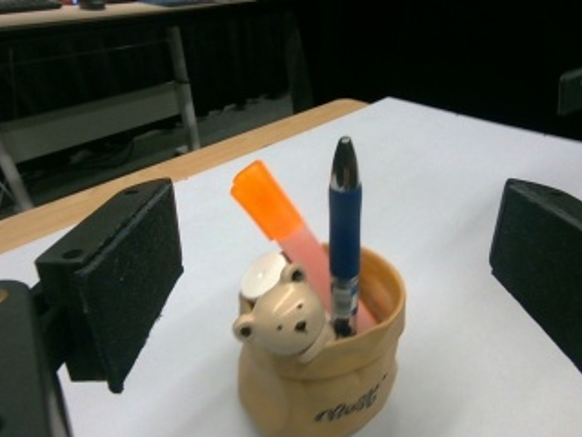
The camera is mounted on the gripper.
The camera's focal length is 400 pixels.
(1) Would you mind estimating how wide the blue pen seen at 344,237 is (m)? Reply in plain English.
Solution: For the blue pen seen at 344,237, the width is 0.010 metres.
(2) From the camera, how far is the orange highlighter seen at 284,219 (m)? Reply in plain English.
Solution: The camera depth at the orange highlighter seen at 284,219 is 0.182 metres.
